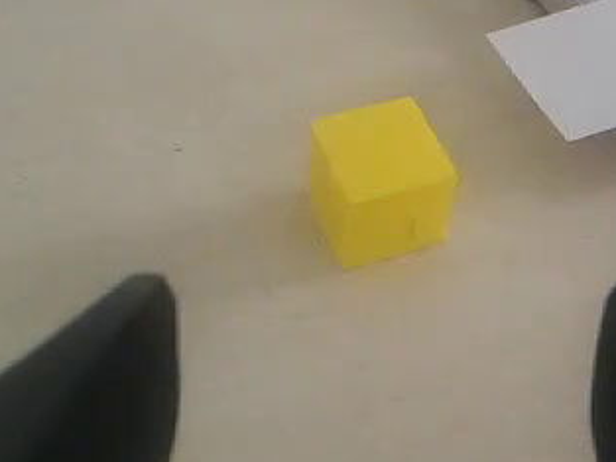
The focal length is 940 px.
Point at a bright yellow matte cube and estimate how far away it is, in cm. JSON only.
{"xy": [380, 170], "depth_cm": 48.7}
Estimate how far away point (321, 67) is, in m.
0.621
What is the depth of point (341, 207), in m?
0.485
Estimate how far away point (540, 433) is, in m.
0.463
